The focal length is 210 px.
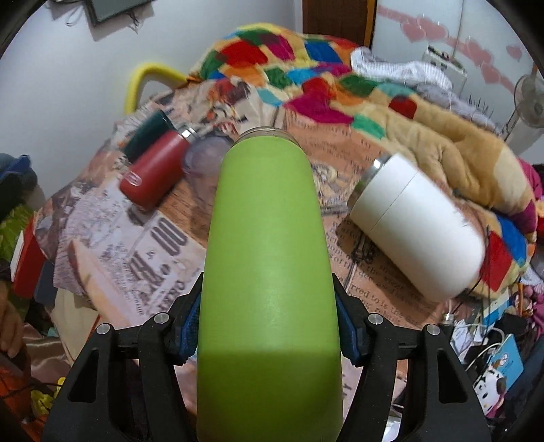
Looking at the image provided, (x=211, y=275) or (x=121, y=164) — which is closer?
(x=211, y=275)

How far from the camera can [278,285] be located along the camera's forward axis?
7.6 centimetres

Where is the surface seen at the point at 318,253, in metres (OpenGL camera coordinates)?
(0.023, -0.012, -0.089)

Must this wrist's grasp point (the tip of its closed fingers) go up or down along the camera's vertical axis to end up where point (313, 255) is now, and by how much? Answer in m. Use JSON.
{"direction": "up", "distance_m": 0.024}

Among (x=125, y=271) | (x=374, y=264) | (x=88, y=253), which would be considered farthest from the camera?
(x=88, y=253)

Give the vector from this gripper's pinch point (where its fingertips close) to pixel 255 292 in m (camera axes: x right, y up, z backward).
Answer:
(-0.005, 0.011, 0.054)

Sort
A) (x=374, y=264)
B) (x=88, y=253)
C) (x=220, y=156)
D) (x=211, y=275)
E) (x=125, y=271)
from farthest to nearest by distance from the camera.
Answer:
(x=88, y=253) → (x=125, y=271) → (x=374, y=264) → (x=220, y=156) → (x=211, y=275)

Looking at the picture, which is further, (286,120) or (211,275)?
(286,120)

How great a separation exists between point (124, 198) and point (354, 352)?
1.150ft

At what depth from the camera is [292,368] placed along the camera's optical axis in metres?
0.060

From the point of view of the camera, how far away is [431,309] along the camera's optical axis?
161 millimetres

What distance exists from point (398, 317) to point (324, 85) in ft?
1.878

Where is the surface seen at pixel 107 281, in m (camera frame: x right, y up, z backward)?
(-0.213, -0.076, -0.219)

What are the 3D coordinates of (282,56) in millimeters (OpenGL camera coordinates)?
(61, 597, -568)

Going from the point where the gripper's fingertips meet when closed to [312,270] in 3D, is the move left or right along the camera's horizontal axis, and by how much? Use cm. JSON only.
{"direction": "right", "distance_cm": 1.8}

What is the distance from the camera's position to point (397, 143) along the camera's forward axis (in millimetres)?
395

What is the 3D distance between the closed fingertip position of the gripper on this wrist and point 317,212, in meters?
0.056

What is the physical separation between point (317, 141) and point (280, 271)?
1.202 feet

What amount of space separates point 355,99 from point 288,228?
0.577 m

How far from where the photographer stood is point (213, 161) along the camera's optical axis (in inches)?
6.83

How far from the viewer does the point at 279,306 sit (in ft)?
0.236

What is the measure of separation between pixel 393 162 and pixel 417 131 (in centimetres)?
37.4

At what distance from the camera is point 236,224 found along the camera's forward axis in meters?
0.092

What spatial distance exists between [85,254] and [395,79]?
0.907 meters

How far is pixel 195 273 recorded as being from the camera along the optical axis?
21.4 cm

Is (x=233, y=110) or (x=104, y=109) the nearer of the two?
(x=233, y=110)

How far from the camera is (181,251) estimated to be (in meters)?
0.228
